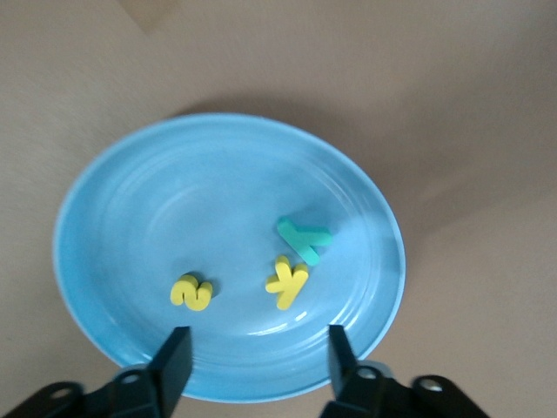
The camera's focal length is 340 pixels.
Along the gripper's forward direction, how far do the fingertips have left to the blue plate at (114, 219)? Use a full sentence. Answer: Moving straight along its axis, the tool tip reaches the level of the blue plate at (114, 219) after 3.1 cm.
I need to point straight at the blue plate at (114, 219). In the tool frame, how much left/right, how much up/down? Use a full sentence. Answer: The gripper should go 8.4 cm to the left and 5.6 cm up.
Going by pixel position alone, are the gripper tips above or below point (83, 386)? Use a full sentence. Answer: In the picture, the gripper tips are above point (83, 386).
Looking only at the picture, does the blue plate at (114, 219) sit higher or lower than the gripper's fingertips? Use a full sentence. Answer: In the picture, the blue plate at (114, 219) appears higher than the gripper's fingertips.
